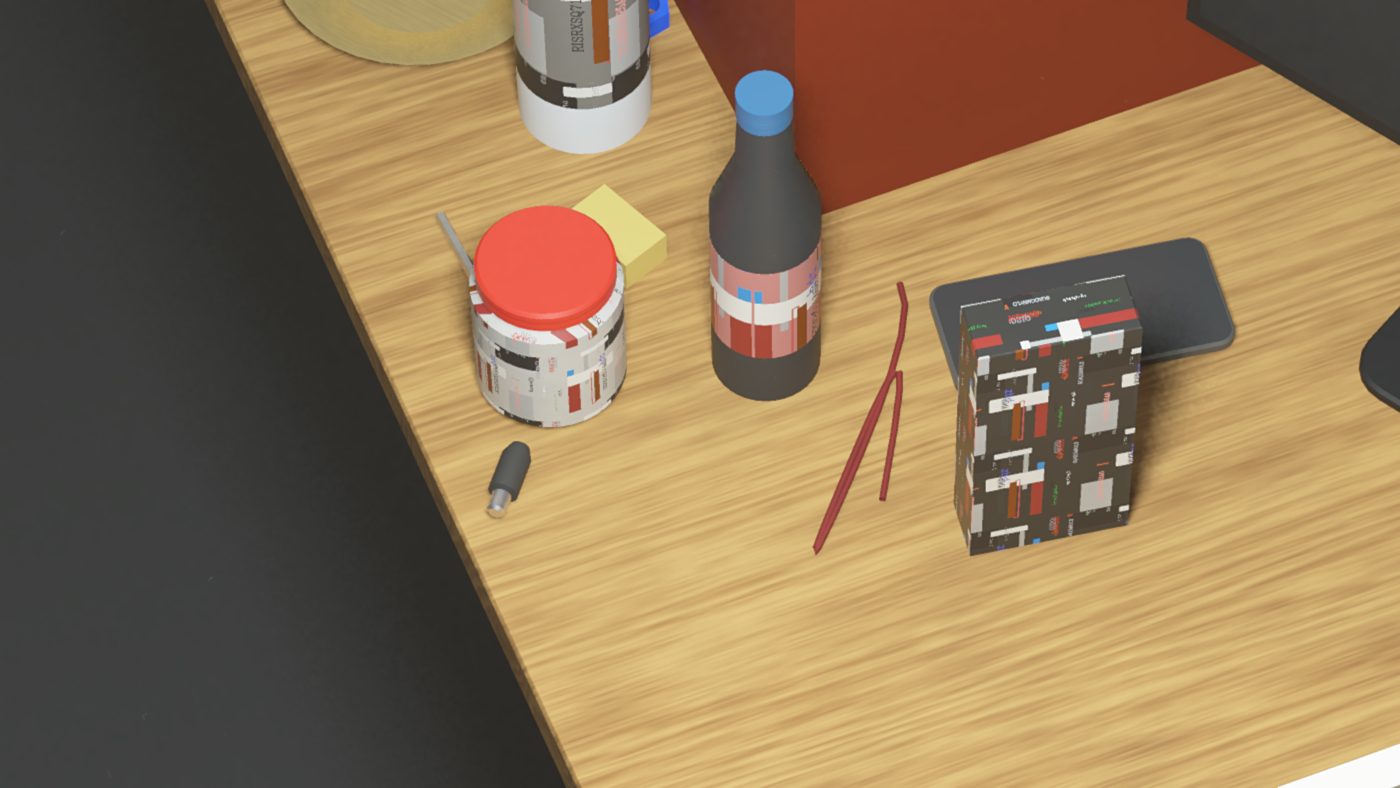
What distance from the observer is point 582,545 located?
3165 millimetres

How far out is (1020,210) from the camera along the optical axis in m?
3.294

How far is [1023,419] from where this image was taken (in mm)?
3064

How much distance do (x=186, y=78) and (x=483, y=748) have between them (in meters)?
0.613

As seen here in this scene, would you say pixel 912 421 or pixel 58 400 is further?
pixel 58 400

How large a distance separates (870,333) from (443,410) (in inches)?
9.42

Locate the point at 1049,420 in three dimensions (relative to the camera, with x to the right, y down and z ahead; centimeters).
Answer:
(18.2, 1.4, 307.0)

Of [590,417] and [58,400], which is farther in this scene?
[58,400]

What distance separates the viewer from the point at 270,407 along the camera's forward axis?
4053mm

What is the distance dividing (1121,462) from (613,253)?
0.963 ft

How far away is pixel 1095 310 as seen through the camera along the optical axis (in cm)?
302.9

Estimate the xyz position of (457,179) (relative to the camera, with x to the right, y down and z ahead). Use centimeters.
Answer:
(-13.6, -12.1, 331.2)

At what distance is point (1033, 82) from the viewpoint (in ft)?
10.752

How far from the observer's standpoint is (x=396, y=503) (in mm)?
4004

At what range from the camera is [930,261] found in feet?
10.741

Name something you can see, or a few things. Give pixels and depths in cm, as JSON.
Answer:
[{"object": "jar", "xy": [548, 316], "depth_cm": 312.9}]

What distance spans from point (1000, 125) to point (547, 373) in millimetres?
316
